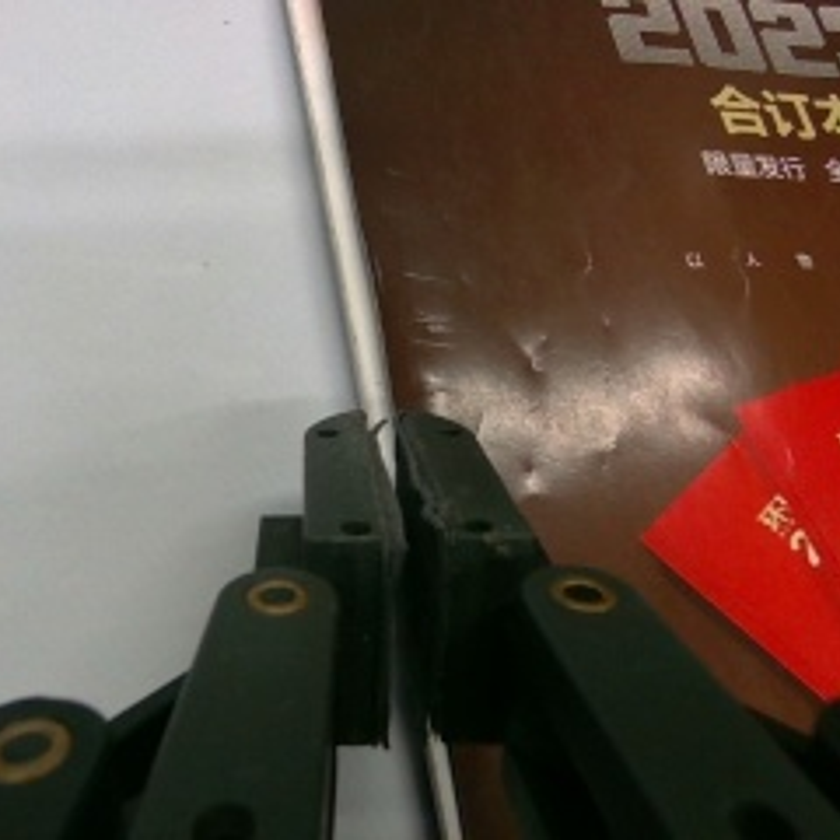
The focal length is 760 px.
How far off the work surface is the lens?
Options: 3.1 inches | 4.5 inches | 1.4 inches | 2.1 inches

4.5 inches

